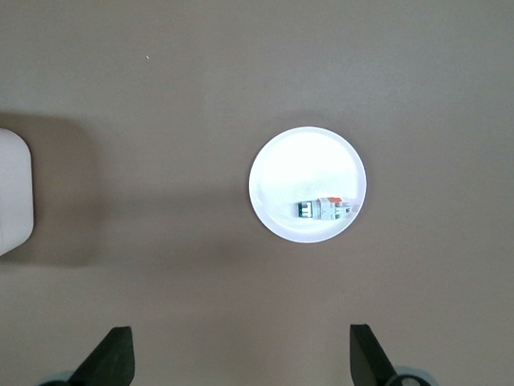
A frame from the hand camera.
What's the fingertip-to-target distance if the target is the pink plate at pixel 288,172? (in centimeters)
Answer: About 44.0 centimeters.
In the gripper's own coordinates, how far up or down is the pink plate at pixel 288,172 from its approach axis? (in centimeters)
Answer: Up: 5.1 centimeters.
